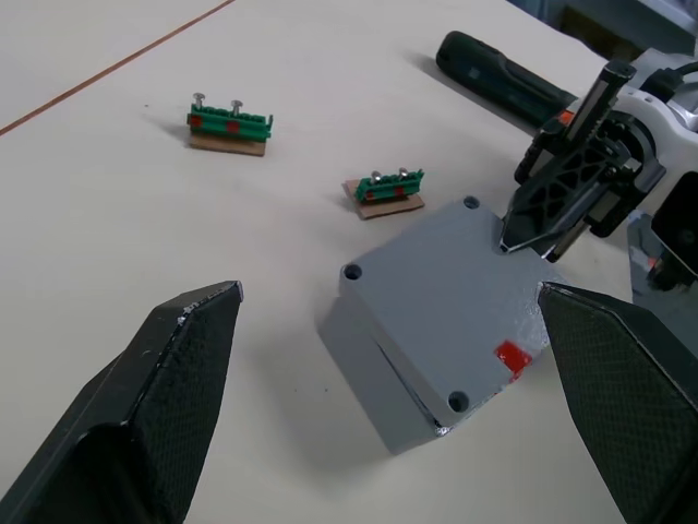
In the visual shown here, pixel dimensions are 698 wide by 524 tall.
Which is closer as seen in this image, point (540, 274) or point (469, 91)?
point (540, 274)

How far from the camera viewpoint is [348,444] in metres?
0.194

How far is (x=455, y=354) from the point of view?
0.530ft

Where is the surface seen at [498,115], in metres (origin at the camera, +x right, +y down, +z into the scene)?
(0.147, -0.143, 0.422)

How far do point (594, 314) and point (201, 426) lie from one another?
0.075 metres

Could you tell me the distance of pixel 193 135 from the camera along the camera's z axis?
0.257 m

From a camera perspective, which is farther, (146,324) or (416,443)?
(416,443)

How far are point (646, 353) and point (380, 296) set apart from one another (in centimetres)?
11.0

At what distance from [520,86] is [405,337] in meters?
0.323

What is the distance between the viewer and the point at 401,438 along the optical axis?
18.6 cm

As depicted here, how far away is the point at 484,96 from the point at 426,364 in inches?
12.98

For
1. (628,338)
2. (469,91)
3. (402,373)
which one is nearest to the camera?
(628,338)

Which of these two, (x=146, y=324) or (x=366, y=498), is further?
(x=366, y=498)

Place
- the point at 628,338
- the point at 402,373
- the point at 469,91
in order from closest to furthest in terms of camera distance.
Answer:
the point at 628,338
the point at 402,373
the point at 469,91

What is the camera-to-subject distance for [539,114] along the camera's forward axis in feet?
1.299

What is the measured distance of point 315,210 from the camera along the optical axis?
0.272 metres

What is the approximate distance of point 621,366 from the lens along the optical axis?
0.070 m

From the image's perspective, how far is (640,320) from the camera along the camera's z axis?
7.2cm

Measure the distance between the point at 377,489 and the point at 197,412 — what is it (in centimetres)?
14.0

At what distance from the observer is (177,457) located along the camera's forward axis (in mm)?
67

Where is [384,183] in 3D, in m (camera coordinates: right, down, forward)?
(0.021, -0.048, 0.271)

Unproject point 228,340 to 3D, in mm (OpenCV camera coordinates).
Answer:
(-26, 17, 93)

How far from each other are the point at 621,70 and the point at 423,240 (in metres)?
0.118
